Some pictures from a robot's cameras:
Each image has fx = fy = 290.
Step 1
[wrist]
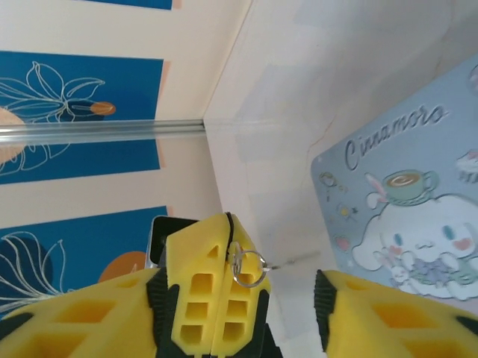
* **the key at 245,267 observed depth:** 13.7 cm
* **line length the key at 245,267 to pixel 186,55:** 59.6 cm
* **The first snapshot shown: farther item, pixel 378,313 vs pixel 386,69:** pixel 386,69
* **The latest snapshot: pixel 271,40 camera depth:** 46.1 cm
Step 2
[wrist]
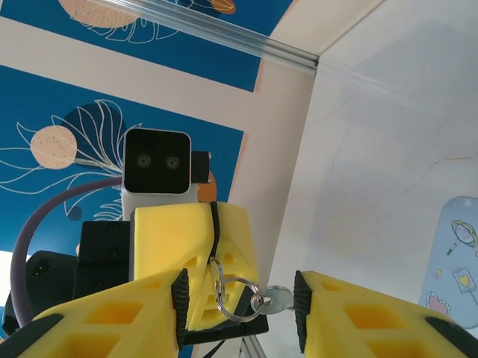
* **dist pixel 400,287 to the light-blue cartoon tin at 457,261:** 15.1 cm
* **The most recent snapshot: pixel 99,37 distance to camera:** 70.5 cm
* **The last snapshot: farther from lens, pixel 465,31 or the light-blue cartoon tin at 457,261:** pixel 465,31
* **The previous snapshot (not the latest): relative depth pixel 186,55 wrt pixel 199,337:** 50.0 cm
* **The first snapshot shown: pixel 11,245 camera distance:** 65.9 cm
